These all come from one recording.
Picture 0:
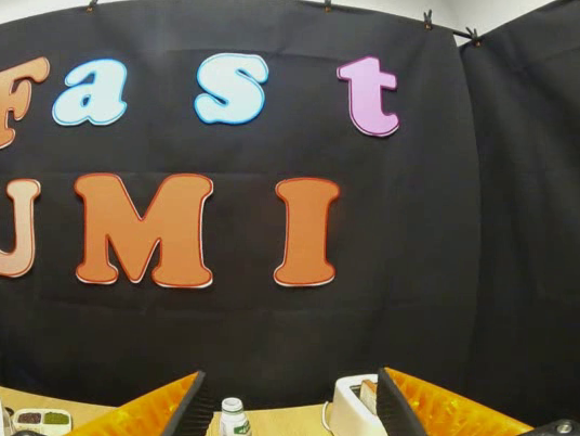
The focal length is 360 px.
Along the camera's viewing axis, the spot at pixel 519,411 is 656 mm out.
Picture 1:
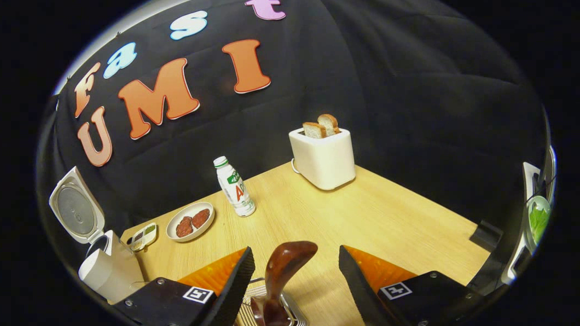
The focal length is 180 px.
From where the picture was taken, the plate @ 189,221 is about 478 mm away.
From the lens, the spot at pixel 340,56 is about 724 mm away.
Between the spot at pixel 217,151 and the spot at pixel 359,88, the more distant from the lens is the spot at pixel 359,88.
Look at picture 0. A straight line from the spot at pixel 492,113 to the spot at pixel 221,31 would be 922 mm long.
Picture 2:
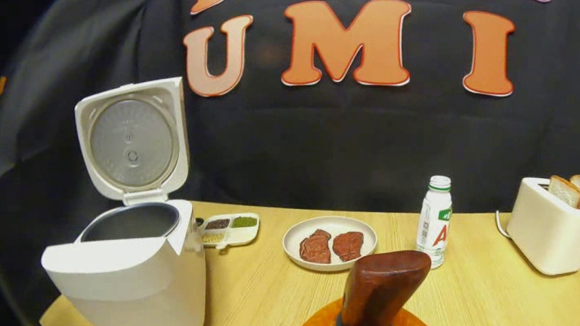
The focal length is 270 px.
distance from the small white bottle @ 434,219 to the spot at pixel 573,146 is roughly 661 mm
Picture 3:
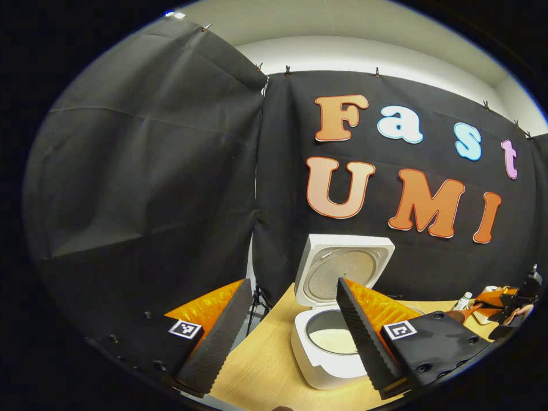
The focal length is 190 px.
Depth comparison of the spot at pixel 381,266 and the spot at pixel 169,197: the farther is the spot at pixel 169,197.
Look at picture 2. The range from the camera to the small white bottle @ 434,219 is 360 mm.
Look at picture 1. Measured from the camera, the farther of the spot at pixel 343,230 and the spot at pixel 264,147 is the spot at pixel 264,147.
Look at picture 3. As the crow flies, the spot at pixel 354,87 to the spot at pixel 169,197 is 1011 mm.
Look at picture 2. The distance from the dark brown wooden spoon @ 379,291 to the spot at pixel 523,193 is 535 mm.
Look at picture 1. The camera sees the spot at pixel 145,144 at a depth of 566 mm.
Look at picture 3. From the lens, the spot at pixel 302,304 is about 421 mm away.
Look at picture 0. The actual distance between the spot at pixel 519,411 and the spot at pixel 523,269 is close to 471 mm.
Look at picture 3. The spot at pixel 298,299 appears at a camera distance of 410 mm.
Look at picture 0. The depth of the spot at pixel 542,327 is 691 mm.
